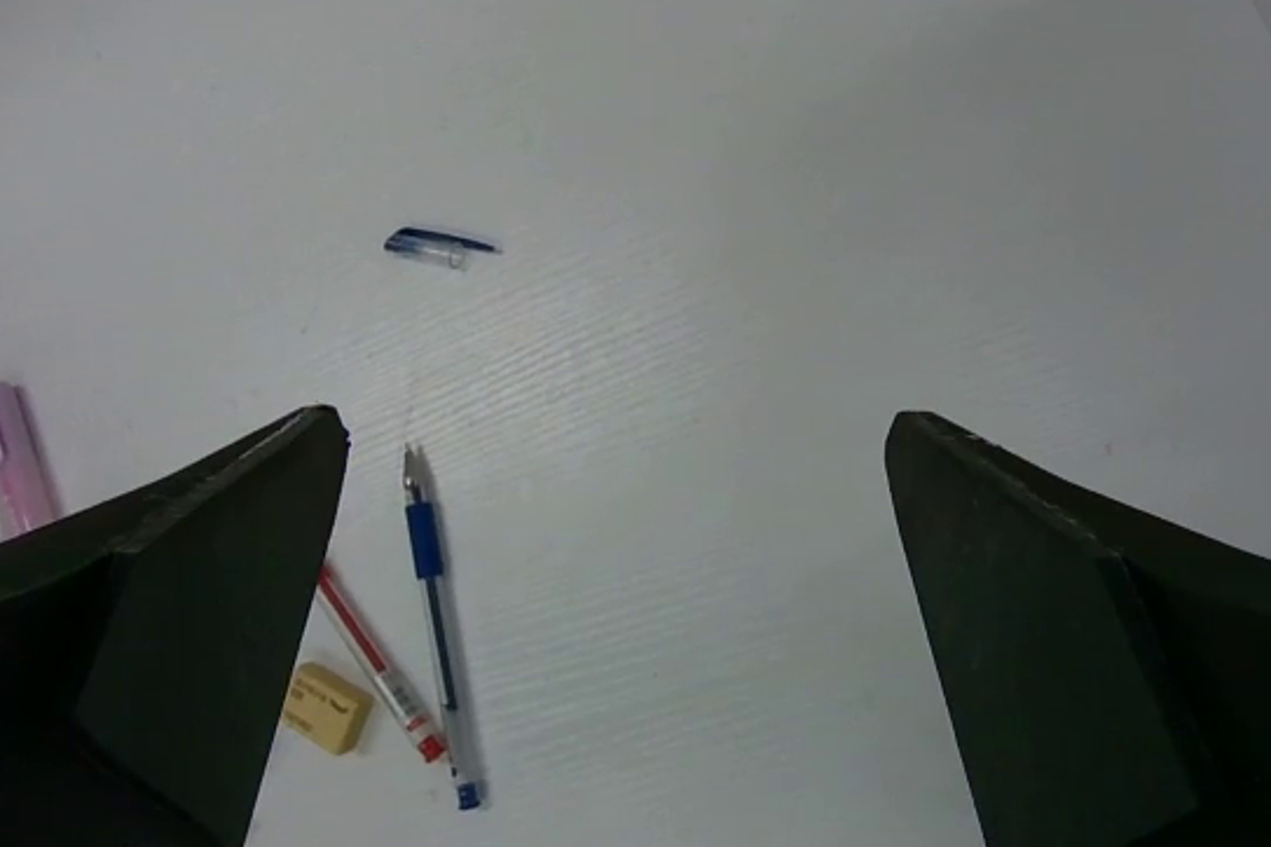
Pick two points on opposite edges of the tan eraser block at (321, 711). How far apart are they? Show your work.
Real size ≈ 2.6 cm
Opposite edges: (307, 736), (343, 678)
Size in the image = √((343 - 307)² + (736 - 678)²) = 68 px
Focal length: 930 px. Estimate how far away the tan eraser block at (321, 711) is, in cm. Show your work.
Distance = focal length · real size / size in the image = 930 · 2.6 / 68 = 35.6 cm
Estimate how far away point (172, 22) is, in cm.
47.1
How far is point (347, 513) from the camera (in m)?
0.379
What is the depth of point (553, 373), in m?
0.363
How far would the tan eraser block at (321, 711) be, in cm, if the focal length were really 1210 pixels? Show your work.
Distance = focal length · real size / size in the image = 1210 · 2.6 / 68 = 46.3 cm
